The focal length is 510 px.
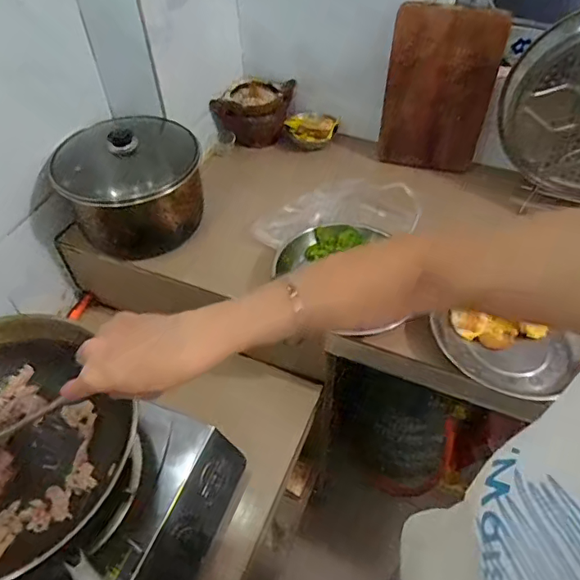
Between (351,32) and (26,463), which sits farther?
(351,32)

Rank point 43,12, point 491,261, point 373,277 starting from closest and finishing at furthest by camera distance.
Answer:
1. point 373,277
2. point 43,12
3. point 491,261

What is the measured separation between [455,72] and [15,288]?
34.05 inches

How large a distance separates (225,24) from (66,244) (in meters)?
0.513

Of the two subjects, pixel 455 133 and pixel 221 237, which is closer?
pixel 221 237

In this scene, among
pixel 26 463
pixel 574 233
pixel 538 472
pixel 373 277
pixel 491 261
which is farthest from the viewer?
pixel 491 261

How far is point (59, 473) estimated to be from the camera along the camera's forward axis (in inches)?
24.51

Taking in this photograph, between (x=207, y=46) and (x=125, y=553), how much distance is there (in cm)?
87.1

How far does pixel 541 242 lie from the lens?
975 millimetres

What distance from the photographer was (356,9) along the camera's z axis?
1064 millimetres

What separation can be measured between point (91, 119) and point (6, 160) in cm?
14.8

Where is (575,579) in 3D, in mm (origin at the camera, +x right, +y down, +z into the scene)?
(107, 108, 194)

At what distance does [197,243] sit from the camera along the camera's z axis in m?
0.847

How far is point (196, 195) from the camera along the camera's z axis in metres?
0.817

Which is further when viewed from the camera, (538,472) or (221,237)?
(221,237)

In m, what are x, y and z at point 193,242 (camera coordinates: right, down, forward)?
(-0.160, -0.080, 0.849)

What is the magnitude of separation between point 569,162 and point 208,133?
661 mm

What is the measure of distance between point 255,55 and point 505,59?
2.059ft

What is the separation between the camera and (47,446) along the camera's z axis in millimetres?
651

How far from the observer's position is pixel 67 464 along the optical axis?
632 millimetres

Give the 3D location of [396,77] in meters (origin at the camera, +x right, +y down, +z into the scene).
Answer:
(0.191, -0.384, 0.923)

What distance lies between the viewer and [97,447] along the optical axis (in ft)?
2.114

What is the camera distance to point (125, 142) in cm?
75.7
